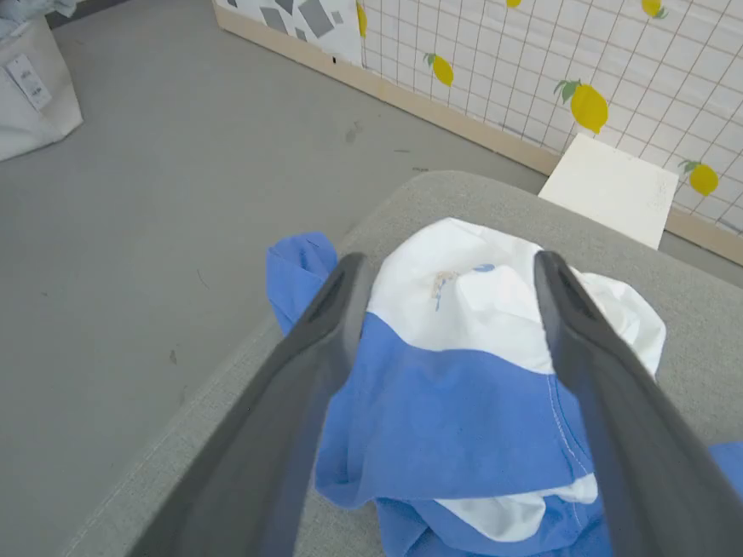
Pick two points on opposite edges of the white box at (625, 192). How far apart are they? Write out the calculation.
Physical size ≈ 21.6 cm
Edge pixels: (559, 162), (669, 212)
Apparent size = √((669 - 559)² + (212 - 162)²) = 121 px
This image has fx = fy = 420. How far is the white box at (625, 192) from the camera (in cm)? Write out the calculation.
Distance = focal length · physical size / apparent size = 420 · 21.6 / 121 = 75.0 cm
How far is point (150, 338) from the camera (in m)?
0.671
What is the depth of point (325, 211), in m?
0.870
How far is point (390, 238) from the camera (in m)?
0.390
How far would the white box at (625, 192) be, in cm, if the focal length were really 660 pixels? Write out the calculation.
Distance = focal length · physical size / apparent size = 660 · 21.6 / 121 = 117.8 cm
